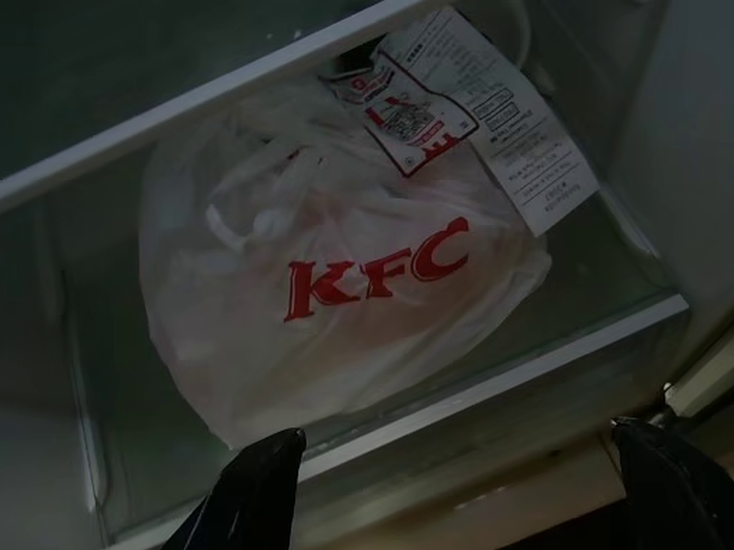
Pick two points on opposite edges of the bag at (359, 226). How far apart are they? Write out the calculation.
Actual size: about 21.5 cm
Edges: (151, 331), (481, 166)
Apparent size = sqrt((481 - 151)^2 + (331 - 166)^2) = 369 px
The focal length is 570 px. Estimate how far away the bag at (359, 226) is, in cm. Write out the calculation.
Distance from the camera = focal length * actual size / apparent size = 570 * 21.5 / 369 = 33.2 cm
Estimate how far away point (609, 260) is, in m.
0.375
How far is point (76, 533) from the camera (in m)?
0.373
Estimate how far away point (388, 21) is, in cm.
22.7
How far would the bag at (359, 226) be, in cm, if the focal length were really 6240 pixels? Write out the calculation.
Distance from the camera = focal length * actual size / apparent size = 6240 * 21.5 / 369 = 363.6 cm
